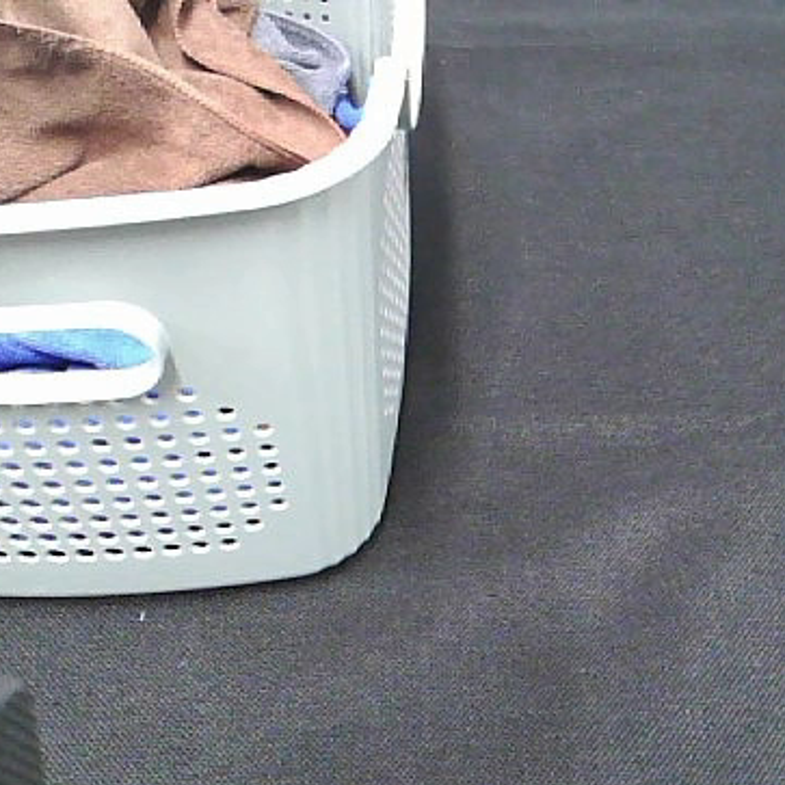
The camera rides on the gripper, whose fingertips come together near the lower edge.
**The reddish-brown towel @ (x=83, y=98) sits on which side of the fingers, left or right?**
left

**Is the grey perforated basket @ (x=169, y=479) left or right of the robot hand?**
left

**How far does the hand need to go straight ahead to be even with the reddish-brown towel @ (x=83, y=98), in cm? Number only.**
37.1

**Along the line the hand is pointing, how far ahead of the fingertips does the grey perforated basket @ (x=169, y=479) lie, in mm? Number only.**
234

